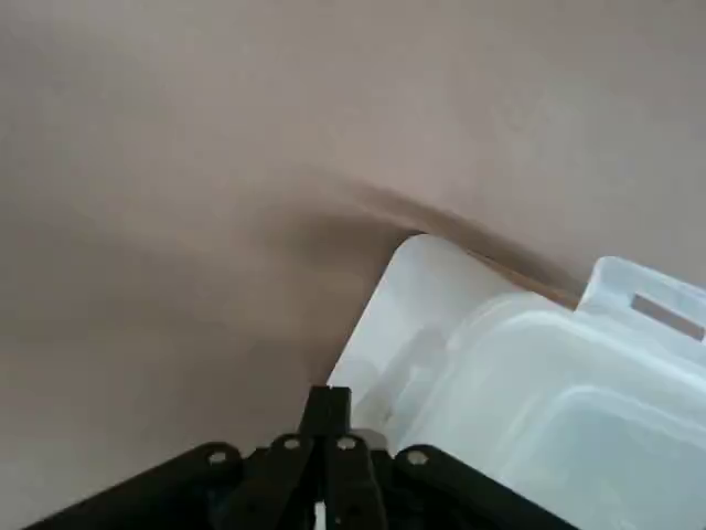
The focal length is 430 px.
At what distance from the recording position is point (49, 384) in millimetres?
231

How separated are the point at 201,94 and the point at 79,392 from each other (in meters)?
0.174

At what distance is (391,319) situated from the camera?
19.5 cm

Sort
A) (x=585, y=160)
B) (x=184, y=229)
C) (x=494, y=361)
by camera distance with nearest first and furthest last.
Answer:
(x=494, y=361)
(x=184, y=229)
(x=585, y=160)

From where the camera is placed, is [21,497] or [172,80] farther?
[21,497]

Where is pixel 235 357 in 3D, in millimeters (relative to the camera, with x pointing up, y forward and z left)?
(-49, 243, 68)

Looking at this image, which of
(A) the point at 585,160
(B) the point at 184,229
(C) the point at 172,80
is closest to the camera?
(C) the point at 172,80

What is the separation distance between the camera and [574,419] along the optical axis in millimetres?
114

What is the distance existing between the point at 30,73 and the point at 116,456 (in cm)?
20.8

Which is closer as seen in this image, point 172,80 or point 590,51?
point 172,80

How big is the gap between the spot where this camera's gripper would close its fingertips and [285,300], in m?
0.092

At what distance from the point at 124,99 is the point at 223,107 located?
43 millimetres

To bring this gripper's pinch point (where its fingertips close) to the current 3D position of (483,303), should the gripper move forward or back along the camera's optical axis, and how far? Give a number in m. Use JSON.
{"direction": "back", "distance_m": 0.020}

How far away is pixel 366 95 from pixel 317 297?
0.353ft

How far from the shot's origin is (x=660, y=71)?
223 millimetres

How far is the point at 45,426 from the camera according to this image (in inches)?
9.43

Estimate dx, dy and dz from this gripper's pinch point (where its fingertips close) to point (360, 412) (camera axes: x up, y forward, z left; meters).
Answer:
(-0.005, 0.012, -0.010)

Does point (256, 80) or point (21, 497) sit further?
point (21, 497)

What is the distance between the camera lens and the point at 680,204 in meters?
0.254

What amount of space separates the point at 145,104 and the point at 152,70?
0.050 ft

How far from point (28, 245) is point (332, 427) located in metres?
0.182

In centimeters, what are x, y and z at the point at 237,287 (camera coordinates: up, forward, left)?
(-0.9, 22.9, 6.3)

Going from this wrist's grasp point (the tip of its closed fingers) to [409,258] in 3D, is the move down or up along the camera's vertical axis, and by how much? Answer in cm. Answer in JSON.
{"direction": "up", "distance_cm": 5.7}

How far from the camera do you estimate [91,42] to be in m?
0.180

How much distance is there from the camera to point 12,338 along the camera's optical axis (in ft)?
0.719

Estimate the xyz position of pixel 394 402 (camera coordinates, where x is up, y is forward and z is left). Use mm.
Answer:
(-46, 150, -14)

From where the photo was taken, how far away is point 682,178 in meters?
0.248
